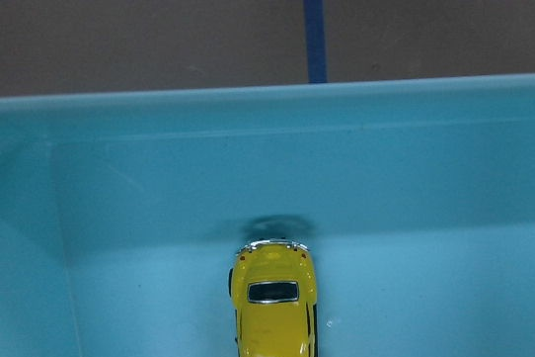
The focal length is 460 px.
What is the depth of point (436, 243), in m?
0.260
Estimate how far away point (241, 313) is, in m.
0.227
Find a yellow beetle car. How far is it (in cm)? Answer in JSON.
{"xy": [272, 292], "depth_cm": 22.4}
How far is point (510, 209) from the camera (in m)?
0.257
